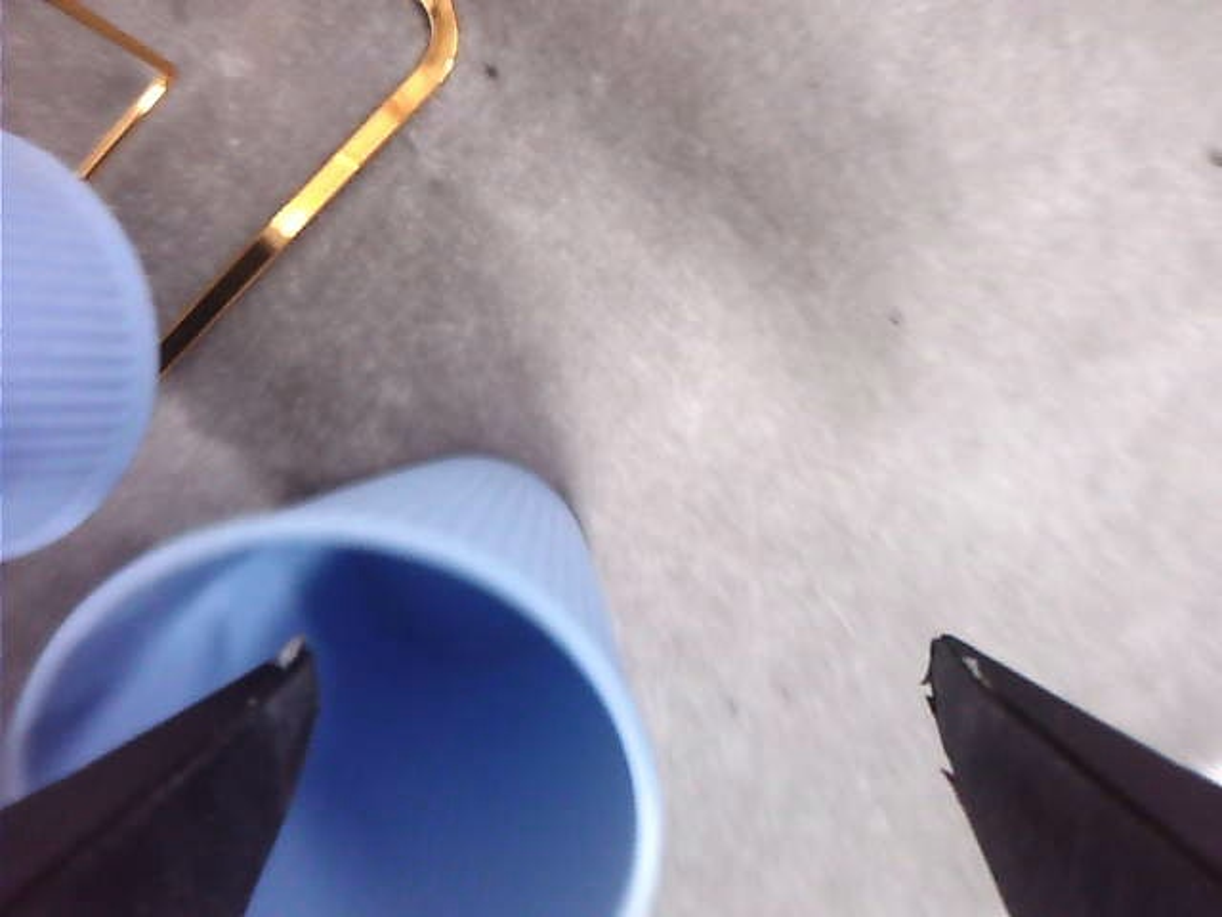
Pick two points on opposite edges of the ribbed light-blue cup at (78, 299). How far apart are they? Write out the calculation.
Physical size ≈ 6.5 cm
Opposite edges: (78, 178), (78, 524)
Size in the image = 524 − 178 = 346 px
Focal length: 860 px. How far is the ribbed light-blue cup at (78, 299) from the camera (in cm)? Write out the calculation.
Distance = focal length × physical size / size in the image = 860 × 6.5 / 346 = 16.2 cm
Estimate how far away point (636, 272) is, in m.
0.206
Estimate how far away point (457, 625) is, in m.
0.219
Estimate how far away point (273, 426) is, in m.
0.213
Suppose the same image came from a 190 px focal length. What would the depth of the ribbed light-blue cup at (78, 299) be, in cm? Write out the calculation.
Distance = focal length × physical size / size in the image = 190 × 6.5 / 346 = 3.6 cm
